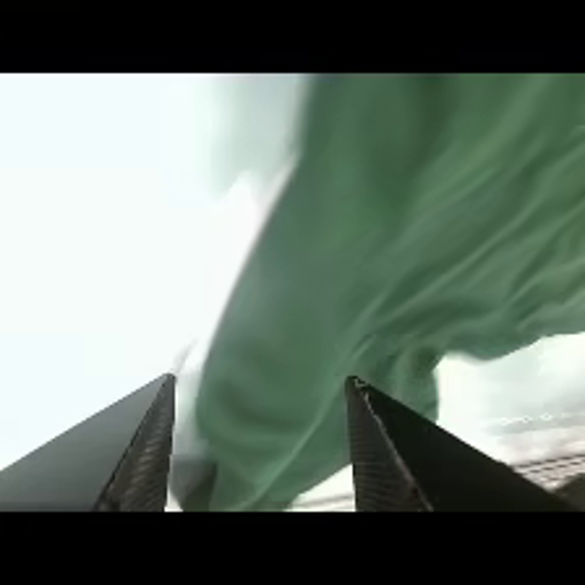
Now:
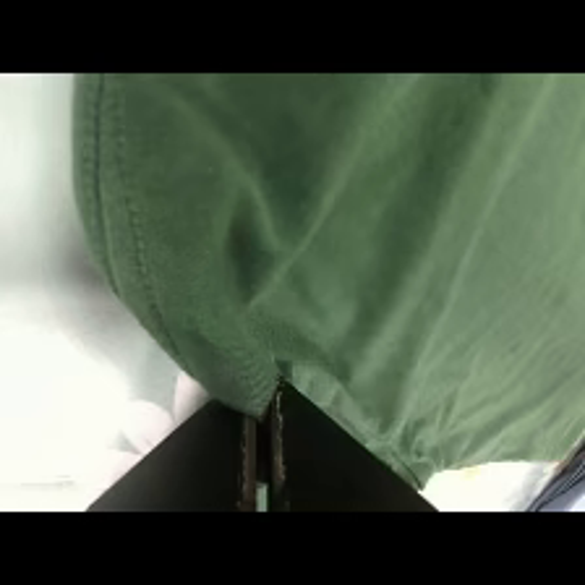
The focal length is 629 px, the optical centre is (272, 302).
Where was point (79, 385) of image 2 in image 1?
[144, 199]
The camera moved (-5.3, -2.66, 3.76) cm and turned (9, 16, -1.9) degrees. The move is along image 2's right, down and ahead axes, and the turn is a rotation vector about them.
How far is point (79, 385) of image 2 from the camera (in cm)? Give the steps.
In image 1: (144, 199)
Lens distortion: small
Without the rotation = (144, 199) rotated by (-9, -16, 1.9) degrees = (-50, 286)
Parallax in x = -50 - 79 = -129 px
Pixels from centre = -50 - 272 = -322 px
Depth = (focal length * move right - pixels from centre * move ahead) / parallax = (629 * (-5.3) - (-322) * 3.76) / (-129) = (-3333.7 - (-1210.72)) / (-129) = -2122.98 / (-129) = 16.5 cm
